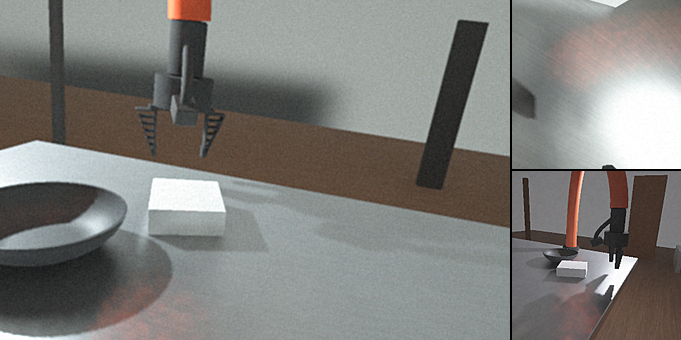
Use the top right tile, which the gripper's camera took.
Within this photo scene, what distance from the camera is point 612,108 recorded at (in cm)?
11.3

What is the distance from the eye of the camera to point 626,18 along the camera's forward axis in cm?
10.3

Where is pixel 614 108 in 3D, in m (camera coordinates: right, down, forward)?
(0.012, 0.015, 0.114)

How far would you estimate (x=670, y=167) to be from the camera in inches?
5.62

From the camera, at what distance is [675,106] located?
0.126 m

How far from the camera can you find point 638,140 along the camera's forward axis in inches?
4.91

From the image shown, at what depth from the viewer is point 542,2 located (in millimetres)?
89

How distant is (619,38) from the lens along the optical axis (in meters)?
0.104

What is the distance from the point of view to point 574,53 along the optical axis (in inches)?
3.93

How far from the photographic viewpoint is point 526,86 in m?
0.097
